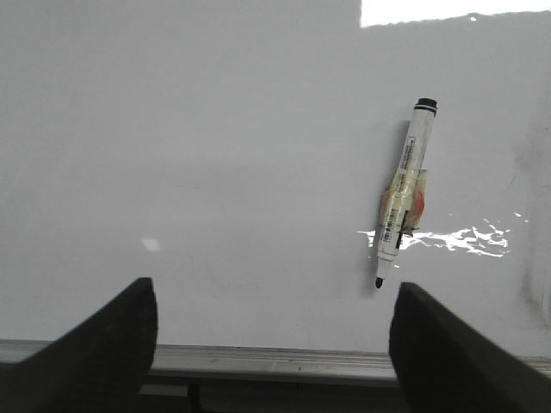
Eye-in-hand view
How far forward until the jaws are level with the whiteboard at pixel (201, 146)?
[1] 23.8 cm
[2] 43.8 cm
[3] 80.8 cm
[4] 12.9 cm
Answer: [1] 23.8 cm
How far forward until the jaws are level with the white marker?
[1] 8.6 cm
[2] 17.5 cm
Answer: [2] 17.5 cm
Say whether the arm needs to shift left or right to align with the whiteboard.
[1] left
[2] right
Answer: [1] left
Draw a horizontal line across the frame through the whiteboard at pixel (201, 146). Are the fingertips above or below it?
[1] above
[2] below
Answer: [2] below
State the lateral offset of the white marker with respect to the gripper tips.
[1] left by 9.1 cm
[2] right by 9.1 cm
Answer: [2] right by 9.1 cm
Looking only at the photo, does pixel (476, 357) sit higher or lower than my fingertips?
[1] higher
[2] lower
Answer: [2] lower
